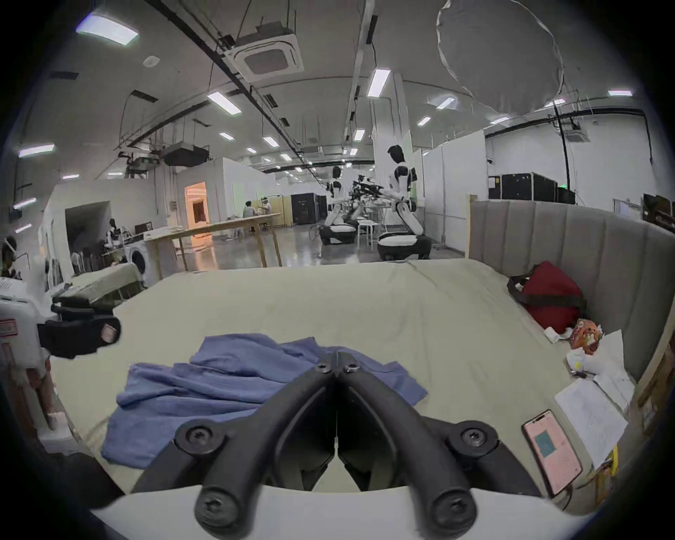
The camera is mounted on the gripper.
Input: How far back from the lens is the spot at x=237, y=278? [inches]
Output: 38.2
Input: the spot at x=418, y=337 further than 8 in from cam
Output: Yes
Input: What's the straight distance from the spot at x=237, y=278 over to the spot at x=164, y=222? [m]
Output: 7.428
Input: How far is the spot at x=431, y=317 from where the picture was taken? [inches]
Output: 20.3
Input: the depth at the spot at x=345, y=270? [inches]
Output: 38.7
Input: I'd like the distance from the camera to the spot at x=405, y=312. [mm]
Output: 558
